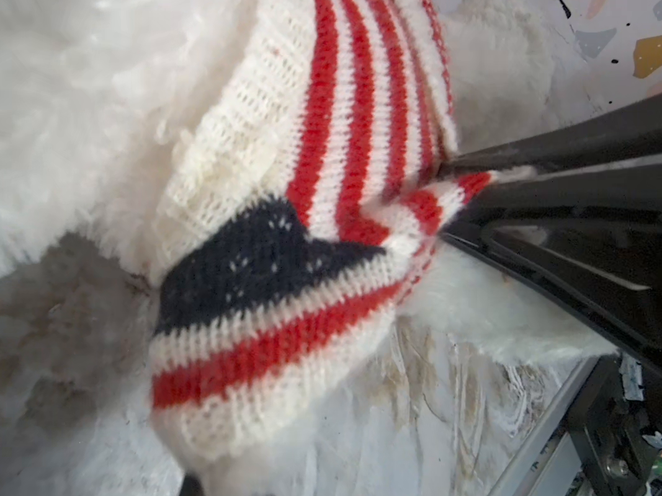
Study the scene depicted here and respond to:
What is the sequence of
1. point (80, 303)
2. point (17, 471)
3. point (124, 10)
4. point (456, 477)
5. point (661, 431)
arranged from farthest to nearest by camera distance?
point (661, 431) → point (456, 477) → point (80, 303) → point (17, 471) → point (124, 10)

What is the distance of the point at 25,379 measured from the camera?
11.2 centimetres

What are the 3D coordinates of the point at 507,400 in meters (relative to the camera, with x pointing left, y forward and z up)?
(-0.099, 0.293, -0.084)

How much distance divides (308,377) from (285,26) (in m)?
0.072

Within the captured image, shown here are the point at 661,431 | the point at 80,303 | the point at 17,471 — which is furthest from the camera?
the point at 661,431

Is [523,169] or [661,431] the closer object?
[523,169]

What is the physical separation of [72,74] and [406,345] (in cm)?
20.8

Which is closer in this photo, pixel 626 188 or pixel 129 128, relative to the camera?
pixel 129 128

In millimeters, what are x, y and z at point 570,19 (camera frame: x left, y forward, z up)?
(-293, 621, 278)

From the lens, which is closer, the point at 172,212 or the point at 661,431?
the point at 172,212

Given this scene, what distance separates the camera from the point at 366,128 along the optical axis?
11.5 cm

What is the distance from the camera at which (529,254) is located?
0.467 ft

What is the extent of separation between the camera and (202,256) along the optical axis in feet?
0.269

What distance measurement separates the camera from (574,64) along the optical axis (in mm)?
525

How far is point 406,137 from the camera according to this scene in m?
0.127

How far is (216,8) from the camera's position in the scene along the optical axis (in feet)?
0.272

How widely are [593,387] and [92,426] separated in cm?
34.1

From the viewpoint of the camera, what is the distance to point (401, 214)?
11.1 centimetres

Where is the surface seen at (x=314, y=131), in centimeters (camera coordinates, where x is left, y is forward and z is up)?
(0.5, 10.2, 2.6)

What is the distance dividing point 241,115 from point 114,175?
0.030 m

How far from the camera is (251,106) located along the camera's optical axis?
88 mm

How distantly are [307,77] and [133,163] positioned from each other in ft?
0.152

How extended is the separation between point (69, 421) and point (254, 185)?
0.097 m
